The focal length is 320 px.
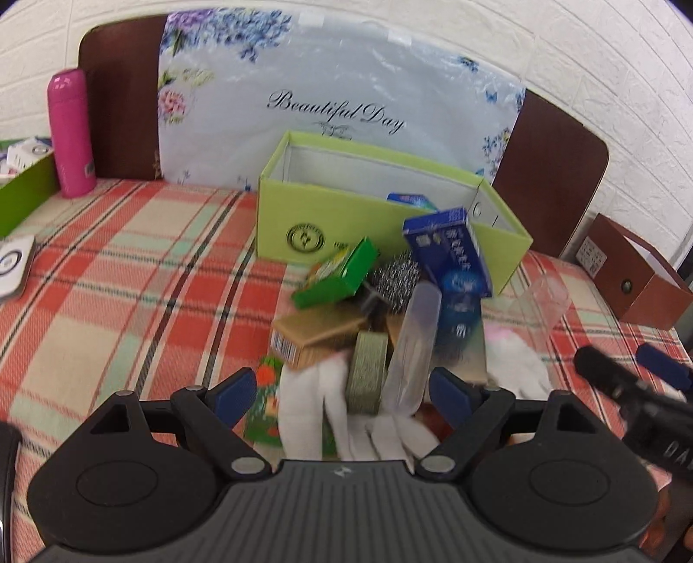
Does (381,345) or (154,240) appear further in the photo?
(154,240)

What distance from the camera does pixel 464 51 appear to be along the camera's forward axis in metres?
0.308

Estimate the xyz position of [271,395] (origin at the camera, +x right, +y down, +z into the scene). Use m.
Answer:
(-0.046, 0.066, 0.197)

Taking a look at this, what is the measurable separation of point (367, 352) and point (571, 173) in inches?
17.66

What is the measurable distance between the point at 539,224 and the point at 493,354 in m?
0.338

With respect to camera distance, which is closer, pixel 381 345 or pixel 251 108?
pixel 381 345

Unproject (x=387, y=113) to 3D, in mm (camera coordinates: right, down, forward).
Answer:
(56, -224, 354)

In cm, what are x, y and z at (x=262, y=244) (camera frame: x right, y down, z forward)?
(-7.6, -4.7, 30.0)

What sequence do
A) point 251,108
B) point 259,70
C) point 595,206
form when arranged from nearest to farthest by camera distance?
point 259,70
point 251,108
point 595,206

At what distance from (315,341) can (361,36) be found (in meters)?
0.343

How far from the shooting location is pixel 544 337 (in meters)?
0.327

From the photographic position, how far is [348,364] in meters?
0.226

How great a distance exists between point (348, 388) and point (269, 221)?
164 millimetres

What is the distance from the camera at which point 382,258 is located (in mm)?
308

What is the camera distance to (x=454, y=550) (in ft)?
0.118

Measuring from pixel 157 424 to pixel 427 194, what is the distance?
41.9 cm

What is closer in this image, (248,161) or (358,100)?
(358,100)

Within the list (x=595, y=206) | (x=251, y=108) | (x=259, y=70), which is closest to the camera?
(x=259, y=70)

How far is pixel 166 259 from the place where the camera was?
28.4 cm

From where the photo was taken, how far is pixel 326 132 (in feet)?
1.222

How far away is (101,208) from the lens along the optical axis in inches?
12.69

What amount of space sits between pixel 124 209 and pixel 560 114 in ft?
2.005

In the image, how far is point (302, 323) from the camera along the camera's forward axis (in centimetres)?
21.6
